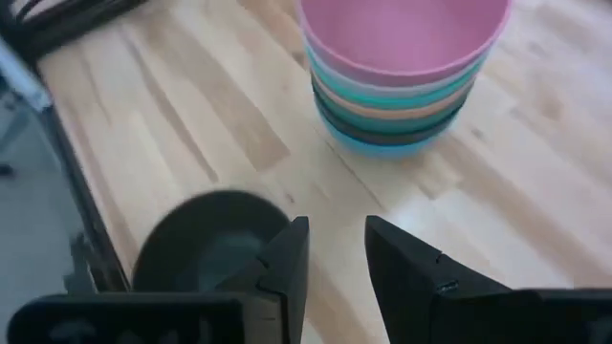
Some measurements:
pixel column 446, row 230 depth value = 32.6 centimeters
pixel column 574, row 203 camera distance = 32.3 centimeters
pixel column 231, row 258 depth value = 31.7 centimeters
